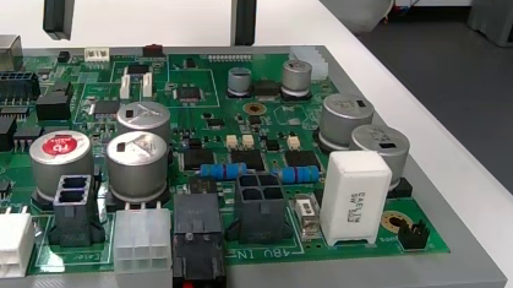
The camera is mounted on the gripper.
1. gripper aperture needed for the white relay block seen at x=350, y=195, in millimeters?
16 millimeters
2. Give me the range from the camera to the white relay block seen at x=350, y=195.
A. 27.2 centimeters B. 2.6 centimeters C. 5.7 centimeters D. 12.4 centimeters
D
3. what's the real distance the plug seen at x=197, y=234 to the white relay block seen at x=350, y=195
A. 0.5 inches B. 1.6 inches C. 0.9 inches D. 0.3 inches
B
